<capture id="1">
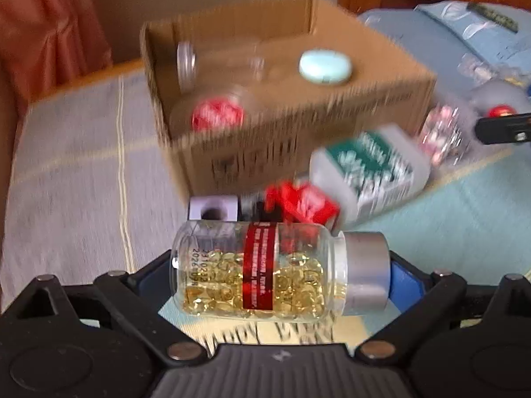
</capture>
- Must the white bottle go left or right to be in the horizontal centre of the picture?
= left
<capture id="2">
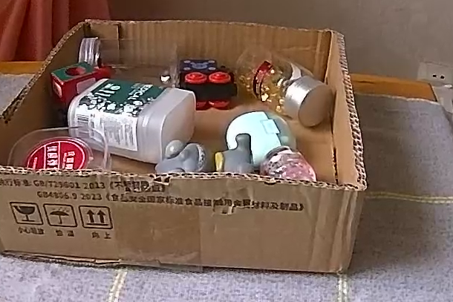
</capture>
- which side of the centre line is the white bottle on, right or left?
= left
